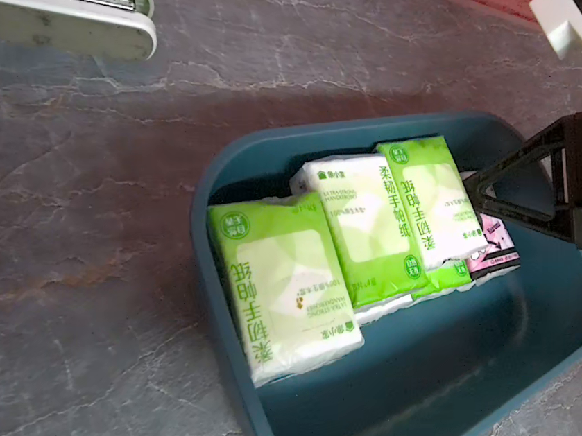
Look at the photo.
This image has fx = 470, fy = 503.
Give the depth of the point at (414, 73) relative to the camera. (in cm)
39.1 cm, roughly.

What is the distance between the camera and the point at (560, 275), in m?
Estimated at 0.299 m.

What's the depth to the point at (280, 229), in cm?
It's 21.8 cm away.

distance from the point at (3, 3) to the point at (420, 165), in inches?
~8.5 in

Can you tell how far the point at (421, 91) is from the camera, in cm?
Close to 38.5 cm.

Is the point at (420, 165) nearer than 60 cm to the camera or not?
Yes

